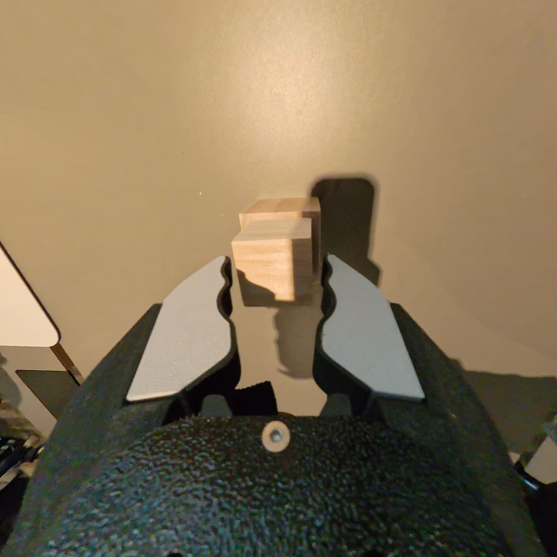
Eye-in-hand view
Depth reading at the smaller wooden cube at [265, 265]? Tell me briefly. The camera is 11.7 cm from the smaller wooden cube at [265, 265].
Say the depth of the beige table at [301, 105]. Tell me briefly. I'd say 15.6 cm.
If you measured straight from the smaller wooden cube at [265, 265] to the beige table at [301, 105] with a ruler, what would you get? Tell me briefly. Roughly 11.8 cm.
